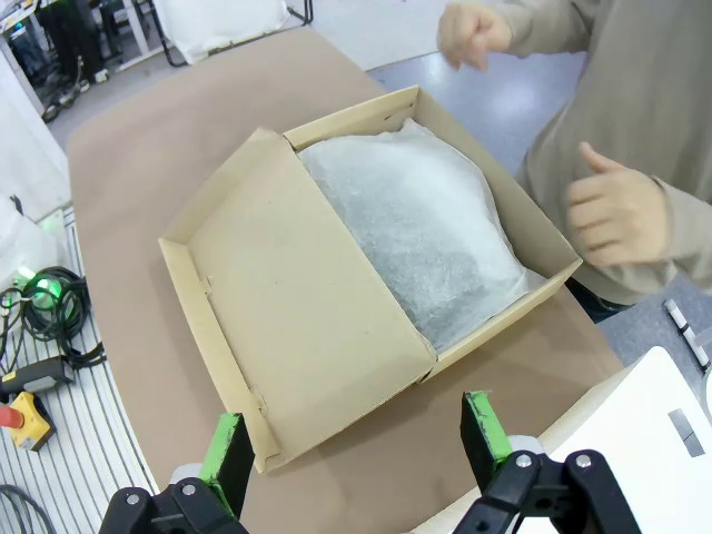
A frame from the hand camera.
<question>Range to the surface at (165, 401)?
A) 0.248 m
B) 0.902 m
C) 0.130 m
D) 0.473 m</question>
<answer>D) 0.473 m</answer>
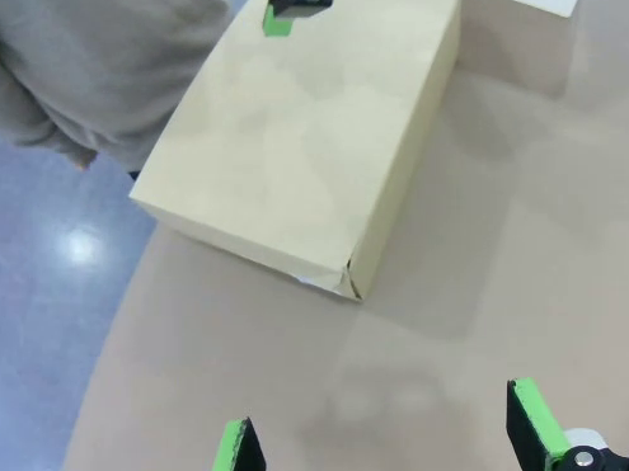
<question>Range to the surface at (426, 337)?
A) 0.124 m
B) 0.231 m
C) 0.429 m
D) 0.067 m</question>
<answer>C) 0.429 m</answer>
